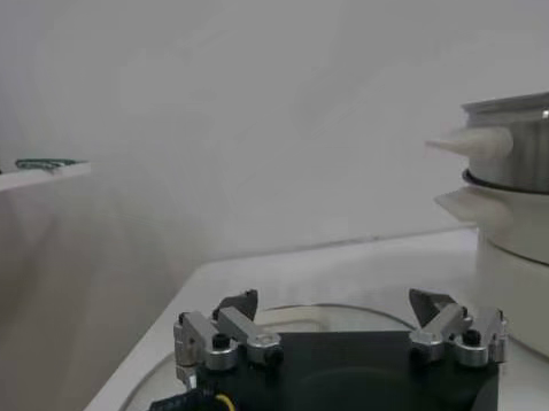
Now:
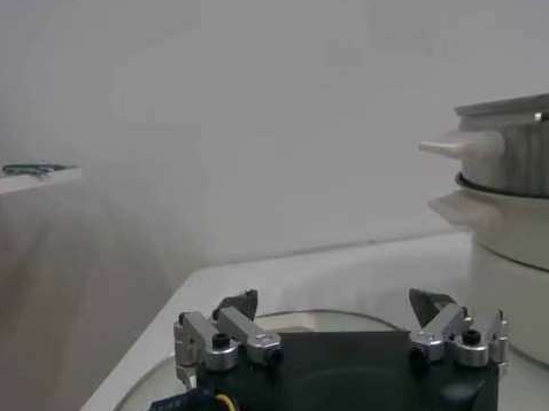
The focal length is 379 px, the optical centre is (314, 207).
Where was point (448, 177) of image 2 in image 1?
[454, 173]
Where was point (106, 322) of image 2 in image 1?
[113, 315]
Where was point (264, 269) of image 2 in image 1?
[270, 264]
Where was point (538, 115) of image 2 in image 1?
[546, 112]
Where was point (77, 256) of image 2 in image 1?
[85, 250]
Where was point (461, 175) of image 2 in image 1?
[468, 171]
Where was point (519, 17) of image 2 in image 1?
[527, 14]
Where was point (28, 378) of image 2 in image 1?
[37, 370]
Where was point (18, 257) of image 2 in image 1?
[28, 251]
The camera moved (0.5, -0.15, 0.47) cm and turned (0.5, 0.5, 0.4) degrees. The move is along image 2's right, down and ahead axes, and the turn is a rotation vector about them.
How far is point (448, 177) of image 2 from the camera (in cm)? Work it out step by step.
Same point in image 1: (454, 173)
Lens distortion: small
Corrected for the turn = (454, 173) rotated by (-0.5, -0.5, -0.4) degrees = (450, 175)
Disparity in x = 450 - 448 = 2 px, too small to triangulate
Depth by eye: about 67.2 cm
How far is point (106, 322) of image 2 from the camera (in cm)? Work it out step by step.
Same point in image 1: (113, 315)
Lens distortion: small
Corrected for the turn = (113, 315) rotated by (-0.5, -0.5, -0.4) degrees = (109, 321)
Disparity in x = 109 - 106 = 3 px, too small to triangulate
Depth by eye: about 71.5 cm
